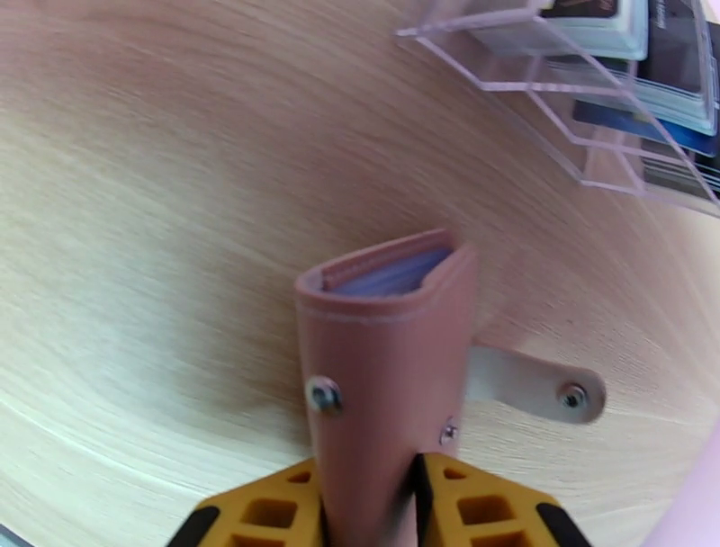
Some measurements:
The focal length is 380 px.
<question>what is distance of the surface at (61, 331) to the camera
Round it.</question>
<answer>8 centimetres</answer>
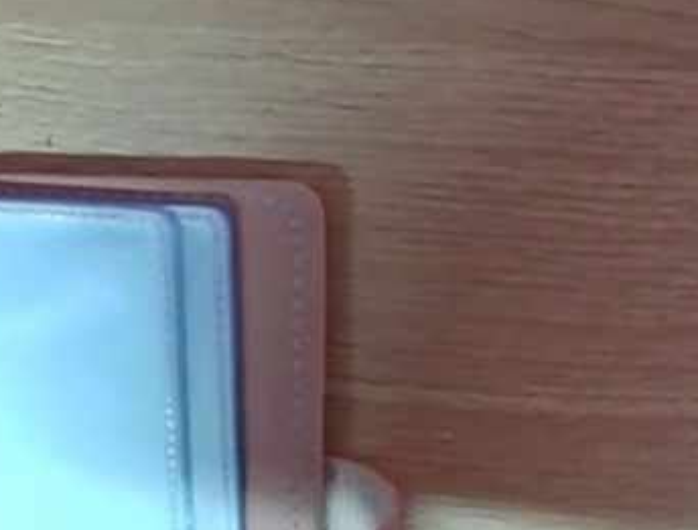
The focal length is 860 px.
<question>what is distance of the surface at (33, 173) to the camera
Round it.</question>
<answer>13 centimetres</answer>
